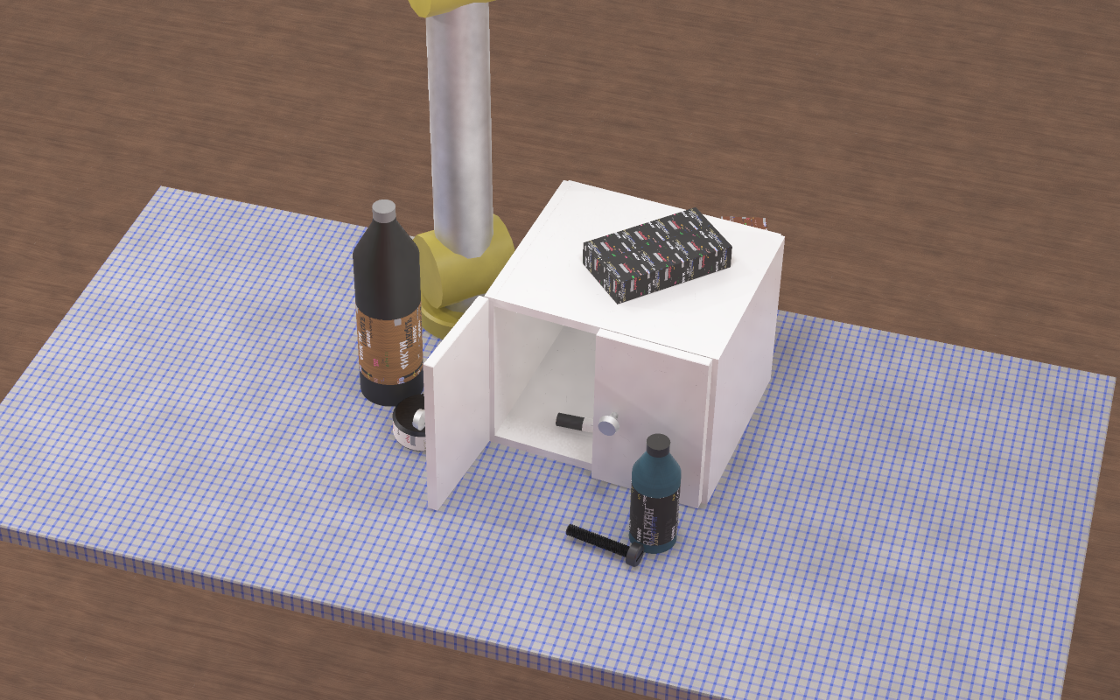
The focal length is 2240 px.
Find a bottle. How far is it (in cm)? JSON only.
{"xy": [655, 497], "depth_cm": 280.4}
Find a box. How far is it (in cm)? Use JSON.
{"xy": [656, 255], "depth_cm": 287.3}
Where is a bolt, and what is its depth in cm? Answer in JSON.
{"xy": [609, 544], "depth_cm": 285.3}
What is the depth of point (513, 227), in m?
4.807
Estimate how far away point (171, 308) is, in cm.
322.7
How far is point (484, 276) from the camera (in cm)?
312.7
